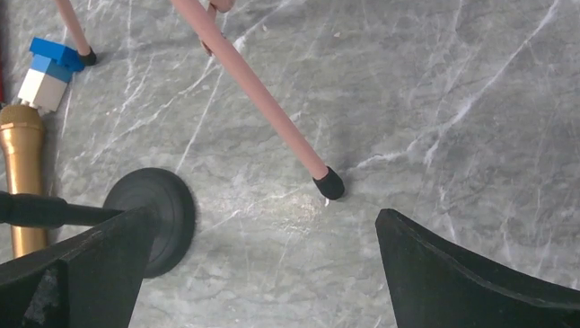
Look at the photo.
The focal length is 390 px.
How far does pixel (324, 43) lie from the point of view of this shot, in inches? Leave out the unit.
14.3
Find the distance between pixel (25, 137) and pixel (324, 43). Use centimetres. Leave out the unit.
35.7
